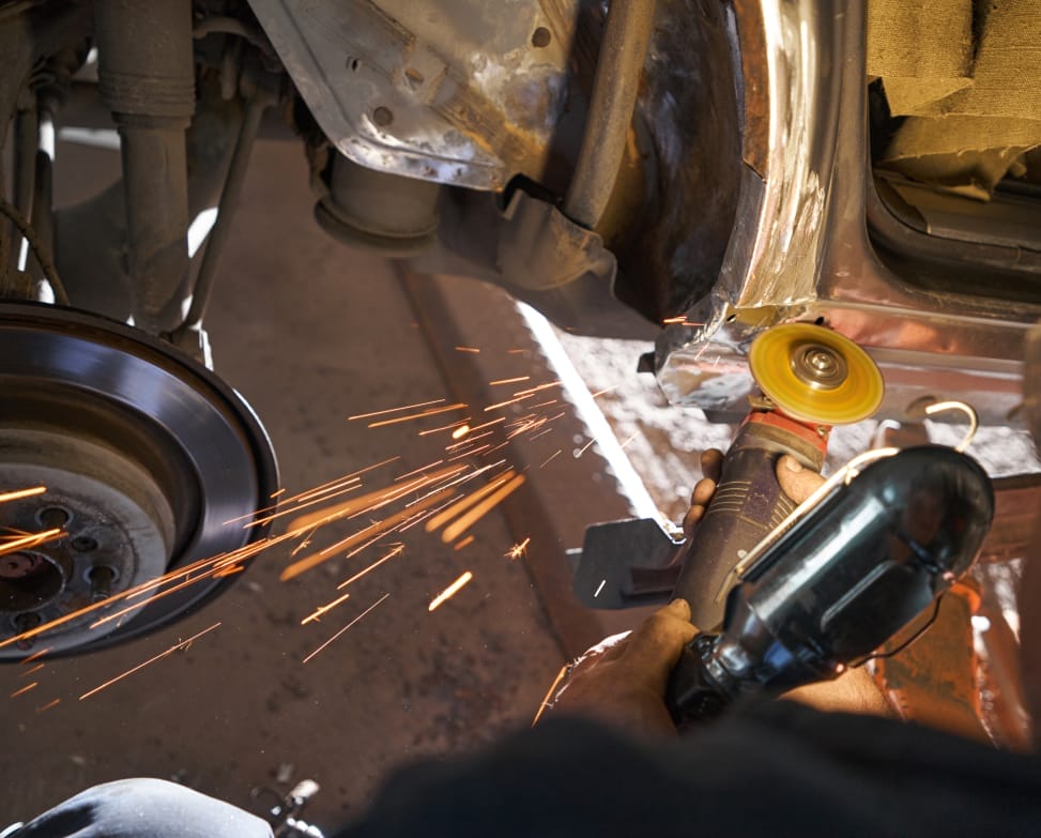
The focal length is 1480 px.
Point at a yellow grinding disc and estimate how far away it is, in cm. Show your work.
Location: (815, 374)
Opposite edges: (751, 347), (881, 401)
Apparent size = √((881 − 751)² + (401 − 347)²) = 141 px
True size ≈ 12.1 cm
Distance = focal length × true size ÷ apparent size = 1480 × 12.1 ÷ 141 = 127.0 cm
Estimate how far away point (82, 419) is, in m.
1.281
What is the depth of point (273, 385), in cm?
193.1
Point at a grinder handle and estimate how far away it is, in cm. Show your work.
Location: (741, 512)
Opposite edges: (692, 621), (793, 422)
Apparent size = √((793 − 692)² + (621 − 422)²) = 223 px
True size ≈ 19.5 cm
Distance = focal length × true size ÷ apparent size = 1480 × 19.5 ÷ 223 = 129.4 cm
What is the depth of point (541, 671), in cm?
172.0
